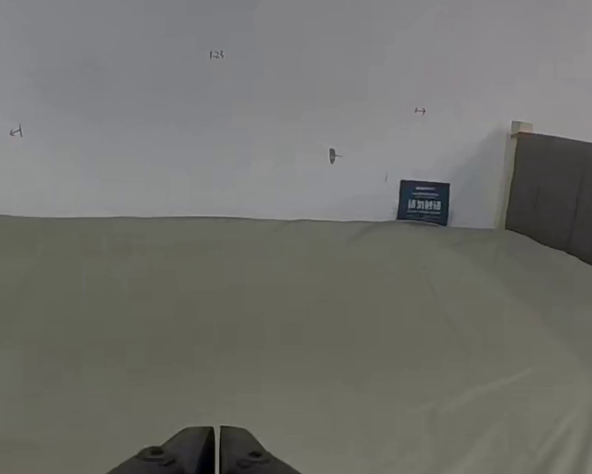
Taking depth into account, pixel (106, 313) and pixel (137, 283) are 11.2 cm apart.
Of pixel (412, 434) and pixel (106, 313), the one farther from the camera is pixel (106, 313).
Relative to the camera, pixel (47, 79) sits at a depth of 96.1 cm.
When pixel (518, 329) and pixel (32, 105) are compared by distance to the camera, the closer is pixel (518, 329).
